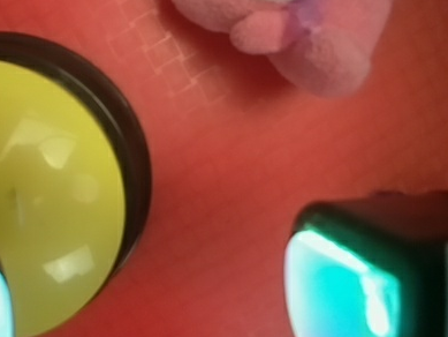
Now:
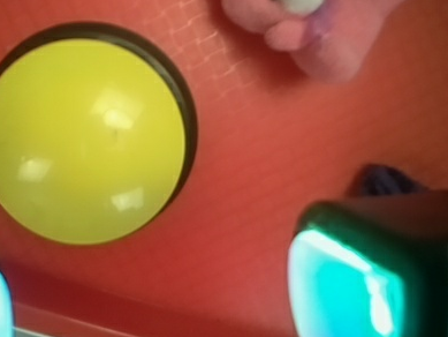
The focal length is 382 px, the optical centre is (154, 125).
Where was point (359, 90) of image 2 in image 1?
[360, 98]
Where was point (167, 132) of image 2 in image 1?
[97, 183]
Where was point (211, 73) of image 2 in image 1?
[166, 89]
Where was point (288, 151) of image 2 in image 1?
[275, 184]
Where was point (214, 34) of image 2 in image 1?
[166, 37]
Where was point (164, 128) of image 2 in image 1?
[92, 179]
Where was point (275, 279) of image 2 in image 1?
out of view
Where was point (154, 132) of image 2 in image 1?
[78, 185]
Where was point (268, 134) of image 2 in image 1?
[248, 163]
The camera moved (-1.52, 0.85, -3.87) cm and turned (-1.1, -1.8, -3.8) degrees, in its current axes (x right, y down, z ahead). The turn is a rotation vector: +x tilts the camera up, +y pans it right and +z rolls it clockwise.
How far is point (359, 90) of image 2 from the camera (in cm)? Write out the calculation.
Match in image 1: (360, 98)
Lens distortion: too large to triangulate
Estimated depth: about 16.2 cm
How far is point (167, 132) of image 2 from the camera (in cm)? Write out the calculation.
Match in image 1: (97, 183)
Lens distortion: small
With the camera's turn undone = (97, 183) rotated by (1.1, 1.8, 3.8) degrees = (106, 172)
Parallax in x = 106 - 167 = -61 px
Pixels from centre = 106 - 154 = -48 px
Depth = (focal length * move right - pixels from centre * move ahead) / parallax = (382 * (-1.52) - (-48) * (-3.87)) / (-61) = (-580.64 - 185.76) / (-61) = -766.4 / (-61) = 12.6 cm
